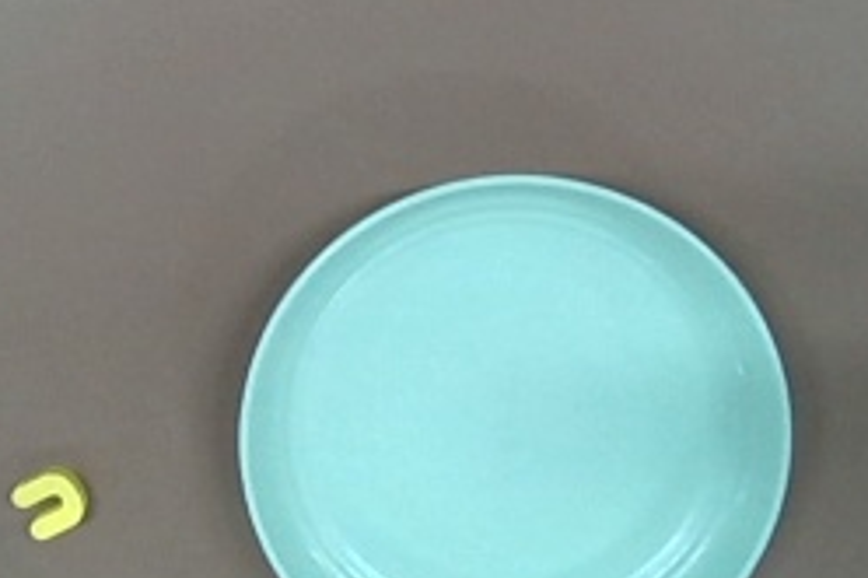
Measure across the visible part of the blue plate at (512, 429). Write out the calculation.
True size ≈ 19.7 cm
Edges: (243, 437), (789, 437)
Apparent size = 789 - 243 = 546 px
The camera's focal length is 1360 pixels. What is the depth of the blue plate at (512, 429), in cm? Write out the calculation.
Distance = focal length × true size / apparent size = 1360 × 19.7 / 546 = 49.1 cm
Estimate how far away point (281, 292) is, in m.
0.506
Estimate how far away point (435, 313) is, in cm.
50.1
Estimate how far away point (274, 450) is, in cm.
50.0
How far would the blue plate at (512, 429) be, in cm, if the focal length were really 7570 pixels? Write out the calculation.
Distance = focal length × true size / apparent size = 7570 × 19.7 / 546 = 273.1 cm
